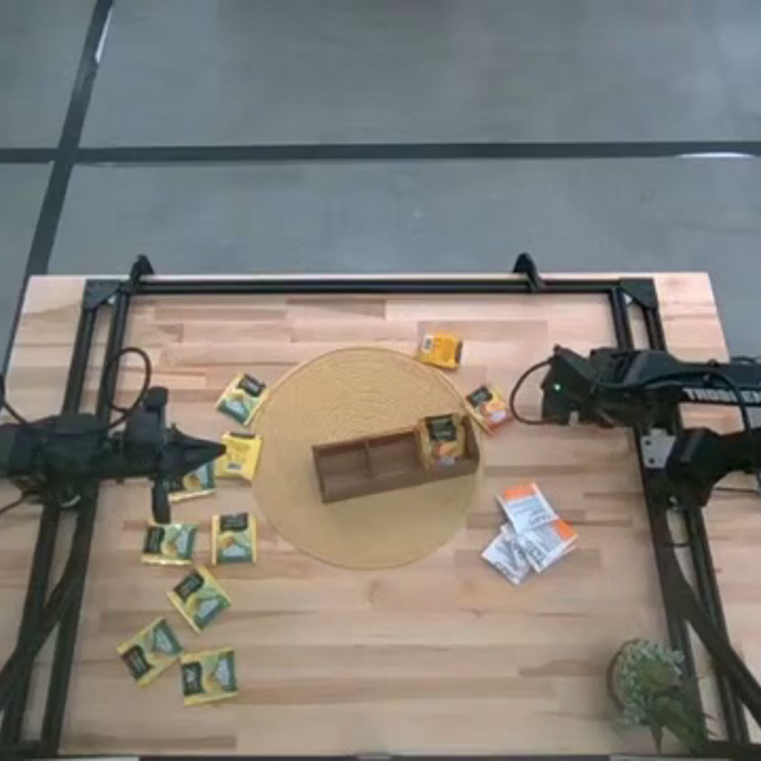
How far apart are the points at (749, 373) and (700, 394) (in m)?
0.056
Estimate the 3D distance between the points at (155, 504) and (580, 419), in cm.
62.5
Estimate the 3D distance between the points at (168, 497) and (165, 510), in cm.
1.6
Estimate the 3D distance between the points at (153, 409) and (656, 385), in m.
0.645
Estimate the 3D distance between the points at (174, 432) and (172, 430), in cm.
1.8
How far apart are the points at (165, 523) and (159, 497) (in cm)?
4.7
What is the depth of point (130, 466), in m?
0.866
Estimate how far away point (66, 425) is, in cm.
80.0
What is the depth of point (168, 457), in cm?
88.9
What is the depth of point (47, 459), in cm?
83.3
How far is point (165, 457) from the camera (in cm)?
88.8
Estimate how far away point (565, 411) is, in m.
1.014
